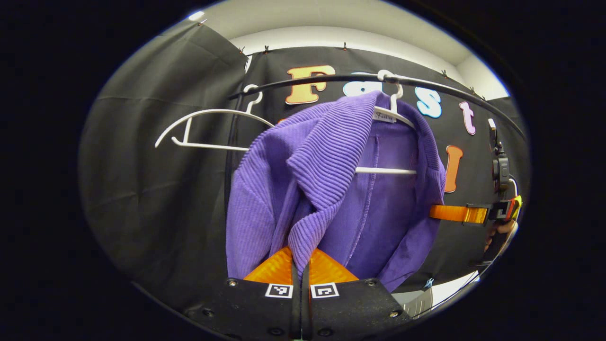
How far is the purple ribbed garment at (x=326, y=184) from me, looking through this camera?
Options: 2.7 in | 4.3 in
4.3 in
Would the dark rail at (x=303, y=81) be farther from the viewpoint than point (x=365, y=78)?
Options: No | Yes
Yes
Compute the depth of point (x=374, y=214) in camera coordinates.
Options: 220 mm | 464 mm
220 mm
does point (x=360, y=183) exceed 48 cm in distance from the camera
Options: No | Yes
No
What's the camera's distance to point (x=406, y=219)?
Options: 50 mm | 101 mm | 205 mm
205 mm
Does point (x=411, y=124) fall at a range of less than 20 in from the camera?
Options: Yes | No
Yes
